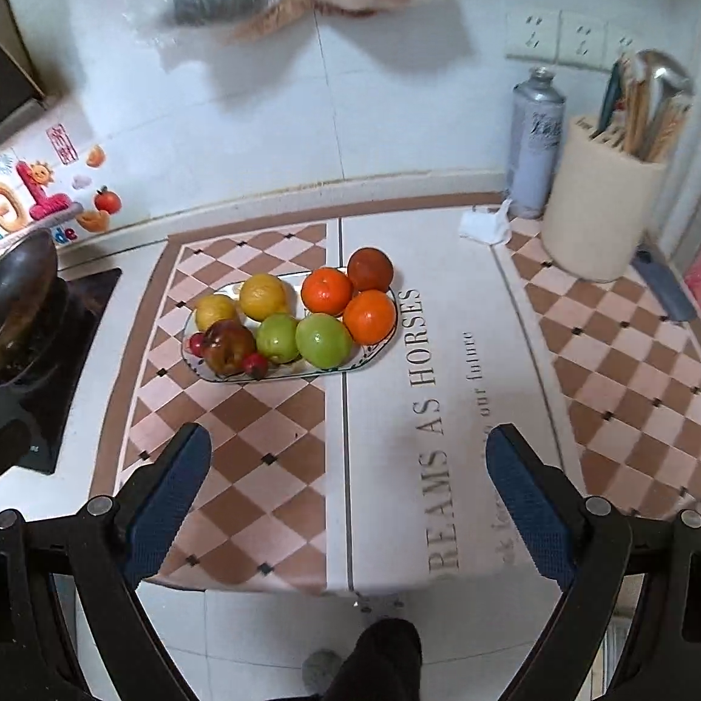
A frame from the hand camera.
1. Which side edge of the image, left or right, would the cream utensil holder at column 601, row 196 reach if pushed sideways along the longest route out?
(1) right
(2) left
2
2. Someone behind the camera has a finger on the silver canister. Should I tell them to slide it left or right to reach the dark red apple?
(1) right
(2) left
2
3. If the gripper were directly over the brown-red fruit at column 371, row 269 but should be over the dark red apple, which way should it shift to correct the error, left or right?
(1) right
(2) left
2
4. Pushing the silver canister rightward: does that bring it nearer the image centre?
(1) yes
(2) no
2
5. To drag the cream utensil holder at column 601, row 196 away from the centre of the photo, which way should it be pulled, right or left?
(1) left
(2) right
2
